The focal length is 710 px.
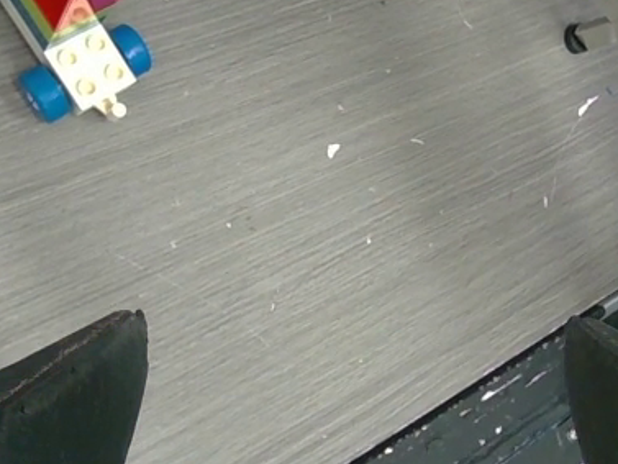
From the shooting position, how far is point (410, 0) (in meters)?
0.476

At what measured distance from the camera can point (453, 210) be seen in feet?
1.618

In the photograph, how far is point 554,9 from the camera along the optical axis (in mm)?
533

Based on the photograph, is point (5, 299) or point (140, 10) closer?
point (5, 299)

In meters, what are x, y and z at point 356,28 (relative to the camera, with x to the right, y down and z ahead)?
(0.032, -0.131, 0.457)

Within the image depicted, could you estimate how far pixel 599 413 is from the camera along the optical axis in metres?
0.122

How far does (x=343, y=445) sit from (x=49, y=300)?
0.202 metres

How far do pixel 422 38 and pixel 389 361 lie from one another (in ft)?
0.721

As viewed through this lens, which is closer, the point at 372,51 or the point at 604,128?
the point at 372,51

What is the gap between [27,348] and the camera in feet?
1.228

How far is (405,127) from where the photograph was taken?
18.70 inches

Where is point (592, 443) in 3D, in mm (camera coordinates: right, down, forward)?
(52, 39, 126)

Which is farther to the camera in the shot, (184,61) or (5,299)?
(184,61)

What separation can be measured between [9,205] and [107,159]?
0.054 metres

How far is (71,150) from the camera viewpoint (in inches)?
15.08

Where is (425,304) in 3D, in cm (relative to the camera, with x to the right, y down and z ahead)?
(8.1, 5.0, 48.3)

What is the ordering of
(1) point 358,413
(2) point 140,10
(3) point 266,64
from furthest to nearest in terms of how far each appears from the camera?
(1) point 358,413
(3) point 266,64
(2) point 140,10

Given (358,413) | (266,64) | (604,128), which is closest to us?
(266,64)

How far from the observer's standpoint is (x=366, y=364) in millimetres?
463

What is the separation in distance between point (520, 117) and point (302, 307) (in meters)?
0.222

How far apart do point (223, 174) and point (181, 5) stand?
0.320 ft

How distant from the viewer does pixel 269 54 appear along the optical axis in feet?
1.414

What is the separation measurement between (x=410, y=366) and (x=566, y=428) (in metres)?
0.157
